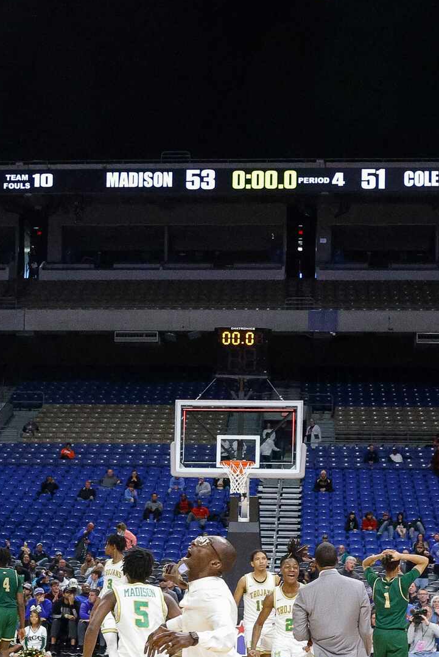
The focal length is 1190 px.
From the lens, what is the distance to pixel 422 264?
126ft

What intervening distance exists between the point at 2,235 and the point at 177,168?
8.98 meters

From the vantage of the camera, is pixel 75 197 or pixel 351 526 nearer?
pixel 351 526

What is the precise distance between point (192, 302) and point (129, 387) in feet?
12.1

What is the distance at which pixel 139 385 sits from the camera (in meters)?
39.3

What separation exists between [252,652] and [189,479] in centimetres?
1766

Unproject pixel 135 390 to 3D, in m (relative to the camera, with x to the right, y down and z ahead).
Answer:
(-2.74, 2.02, 38.91)

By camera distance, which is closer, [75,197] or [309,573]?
[309,573]

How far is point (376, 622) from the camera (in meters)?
12.8

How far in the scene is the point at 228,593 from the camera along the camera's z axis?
23.6 feet

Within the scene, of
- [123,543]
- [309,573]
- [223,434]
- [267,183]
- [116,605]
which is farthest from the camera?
[267,183]

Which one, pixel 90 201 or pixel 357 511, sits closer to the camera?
pixel 357 511

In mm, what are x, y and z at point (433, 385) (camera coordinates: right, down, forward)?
(6912, 1863, 38601)

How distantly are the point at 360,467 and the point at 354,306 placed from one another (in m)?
6.49

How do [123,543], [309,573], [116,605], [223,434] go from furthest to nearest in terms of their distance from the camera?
[223,434] → [309,573] → [123,543] → [116,605]

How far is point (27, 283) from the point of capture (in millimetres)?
39655

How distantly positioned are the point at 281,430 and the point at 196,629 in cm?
2045

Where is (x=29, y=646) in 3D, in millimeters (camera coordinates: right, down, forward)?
(-3338, 5590, 20886)

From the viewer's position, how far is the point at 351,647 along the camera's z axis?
10483mm

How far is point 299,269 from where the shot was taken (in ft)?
130

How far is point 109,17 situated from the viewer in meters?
36.1

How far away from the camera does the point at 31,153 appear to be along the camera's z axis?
36755mm

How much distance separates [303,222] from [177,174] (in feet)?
21.3
